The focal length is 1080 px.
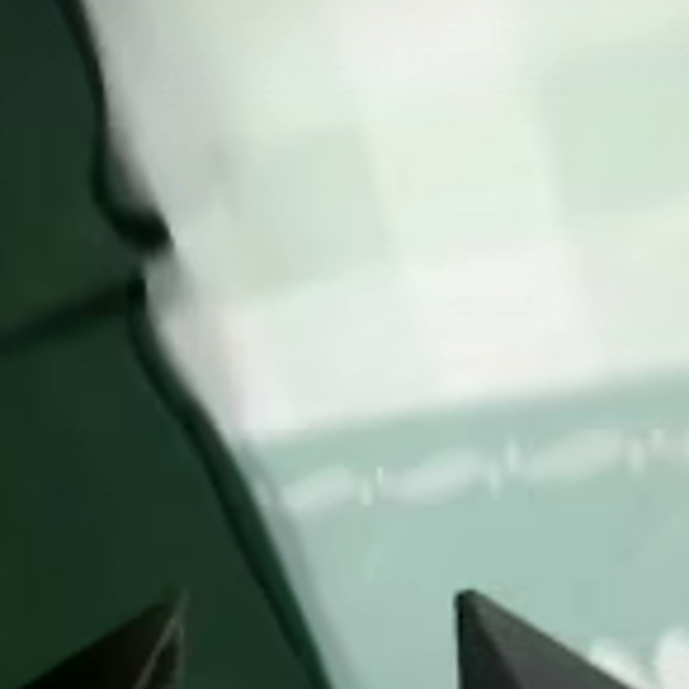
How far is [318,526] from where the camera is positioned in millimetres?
311

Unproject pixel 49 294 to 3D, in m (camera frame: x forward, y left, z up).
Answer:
(0.313, 0.086, 0.014)

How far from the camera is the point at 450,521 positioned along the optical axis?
0.982ft

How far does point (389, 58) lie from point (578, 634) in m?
0.164

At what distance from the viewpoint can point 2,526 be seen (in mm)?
348

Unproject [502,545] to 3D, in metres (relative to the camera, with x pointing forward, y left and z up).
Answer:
(0.298, -0.044, -0.056)

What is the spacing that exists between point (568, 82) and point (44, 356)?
0.168 m

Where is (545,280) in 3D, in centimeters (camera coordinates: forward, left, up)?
(26.9, -4.9, 1.6)

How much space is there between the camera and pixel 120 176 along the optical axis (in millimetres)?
293

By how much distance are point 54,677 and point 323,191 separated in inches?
6.28

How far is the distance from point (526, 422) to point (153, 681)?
148 millimetres

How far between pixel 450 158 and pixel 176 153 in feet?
0.238

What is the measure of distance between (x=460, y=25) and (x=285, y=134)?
51mm

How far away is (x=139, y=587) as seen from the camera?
1.122ft

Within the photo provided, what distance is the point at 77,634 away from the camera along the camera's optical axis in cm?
35.7

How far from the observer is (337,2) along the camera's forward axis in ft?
0.855

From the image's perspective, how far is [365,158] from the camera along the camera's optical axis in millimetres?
272

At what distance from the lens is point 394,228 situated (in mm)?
276
